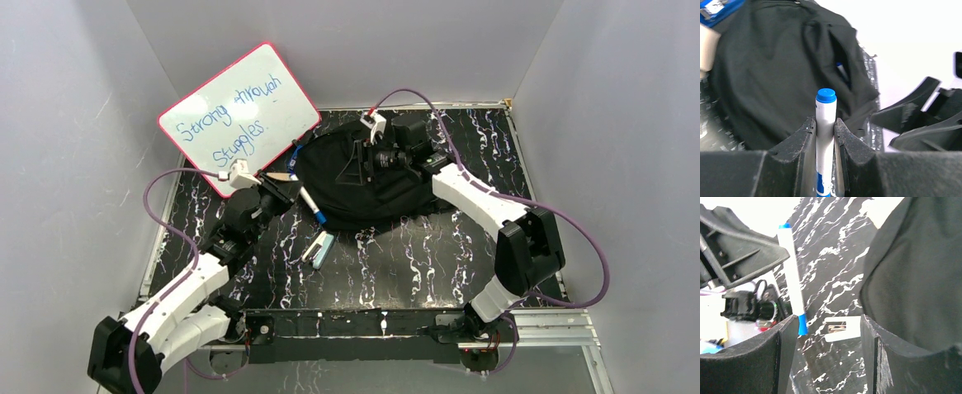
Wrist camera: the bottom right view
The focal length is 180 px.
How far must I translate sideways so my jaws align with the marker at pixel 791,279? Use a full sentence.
Measured sideways from the fingers, the position of the marker at pixel 791,279 is 4.8 cm left.
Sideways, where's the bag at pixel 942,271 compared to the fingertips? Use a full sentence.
Seen from the wrist camera, the bag at pixel 942,271 is offset from the fingertips by 15.5 cm right.
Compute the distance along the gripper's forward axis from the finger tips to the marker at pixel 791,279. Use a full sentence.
Measured along the approach axis, the fingertips are short of the marker at pixel 791,279 by 7.4 cm.
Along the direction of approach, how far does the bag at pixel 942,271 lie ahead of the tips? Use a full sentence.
The bag at pixel 942,271 lies ahead of the gripper tips, along the gripper axis, by 10.2 cm.
